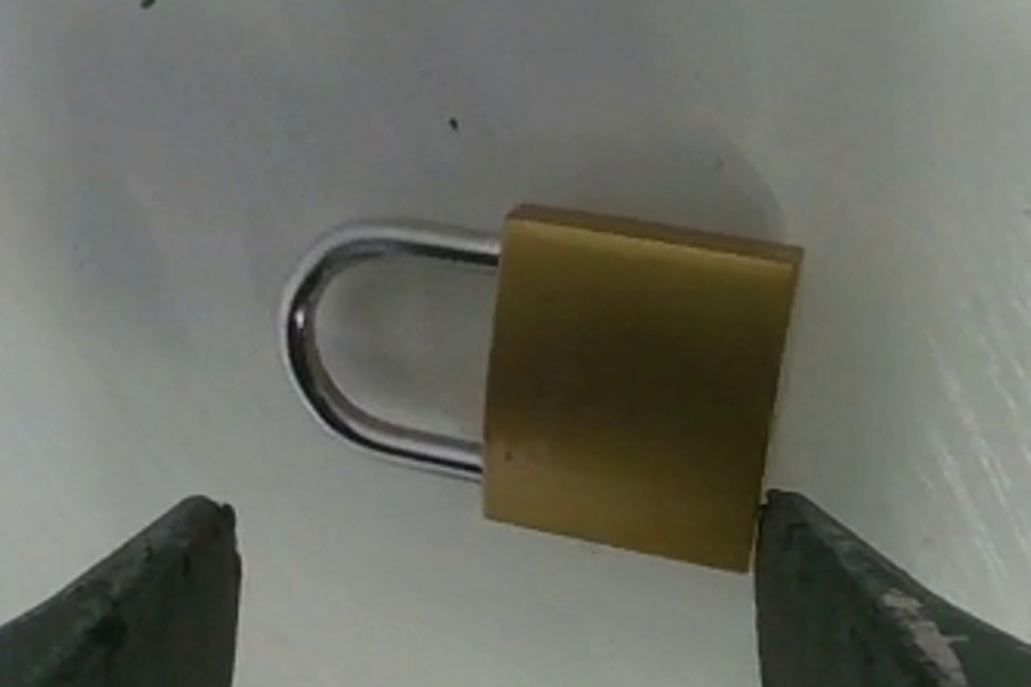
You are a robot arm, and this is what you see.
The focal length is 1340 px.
Prompt: For a 0.9 inches opening, is the brass padlock narrow enough? Write 1 for yes and 0 for no.
Response: 0

Prompt: For this image, determine the depth of the brass padlock.
Response: around 5.4 inches

